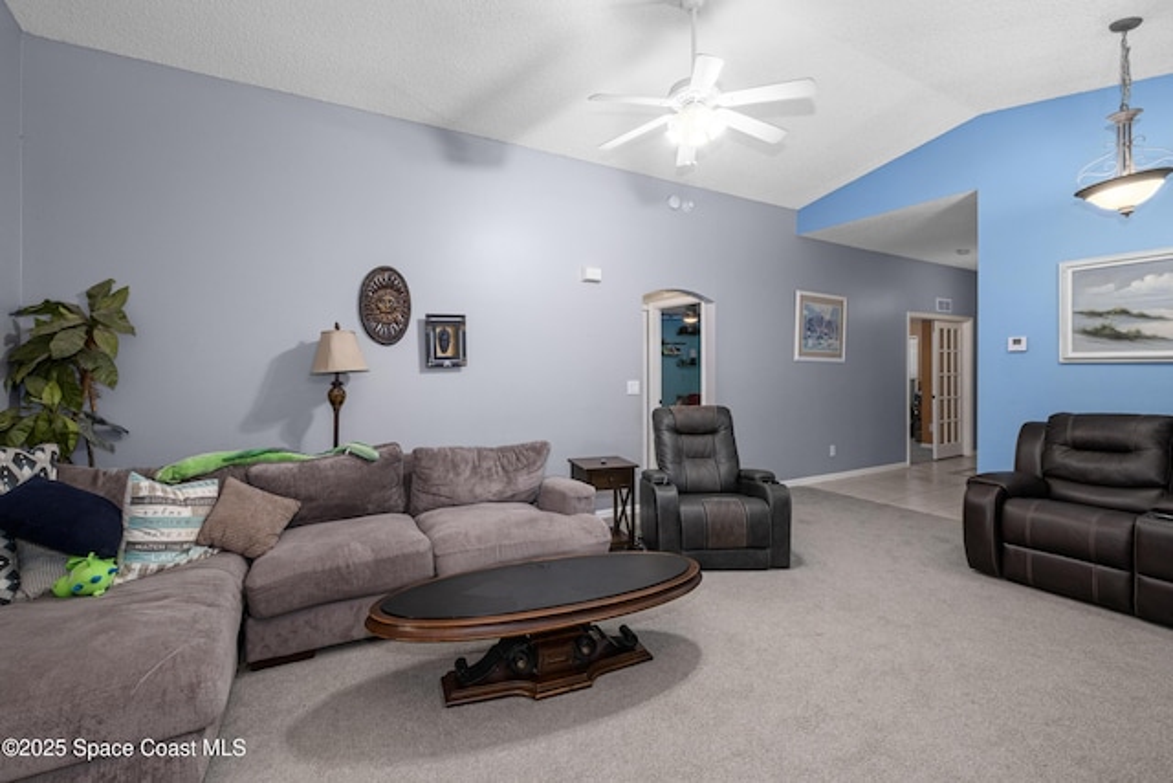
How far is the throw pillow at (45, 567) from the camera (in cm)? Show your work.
Endpoints: (25, 541), (25, 601)
Physical span ≈ 22.3 cm
Span in pixels = 601 − 541 = 60 px
Focal length ≈ 540 px
Distance from the camera = focal length × physical span / span in pixels = 540 × 22.3 / 60 = 200.7 cm
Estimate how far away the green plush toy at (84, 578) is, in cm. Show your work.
Endpoints: (53, 583), (114, 580)
Physical span ≈ 22.7 cm
Span in pixels = √((114 − 53)² + (583 − 580)²) = 61 px
Distance from the camera = focal length × physical span / span in pixels = 540 × 22.7 / 61 = 201.0 cm
